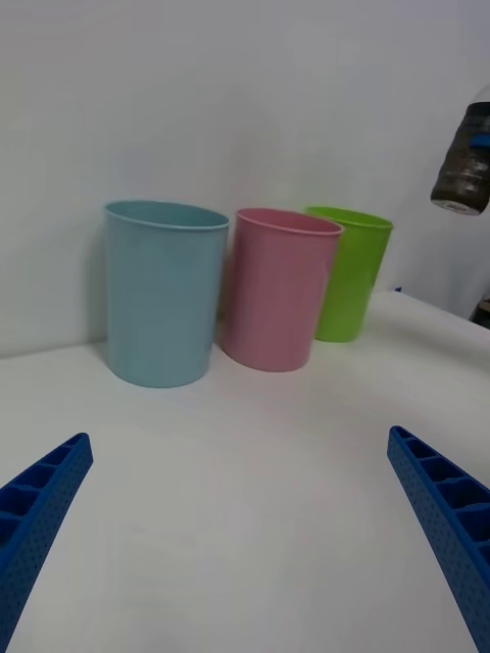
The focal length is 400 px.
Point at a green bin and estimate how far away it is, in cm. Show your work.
Position in the image: (349, 270)
Opposite edges: (348, 210), (348, 342)
Size in the image = 342 - 210 = 132 px
Physical size ~ 23.8 cm
Depth = focal length * physical size / size in the image = 400 * 23.8 / 132 = 72.1 cm
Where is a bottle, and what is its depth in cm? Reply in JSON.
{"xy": [467, 161], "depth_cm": 42.3}
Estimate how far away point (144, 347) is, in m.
0.492
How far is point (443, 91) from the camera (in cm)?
82.3
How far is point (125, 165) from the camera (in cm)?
51.6
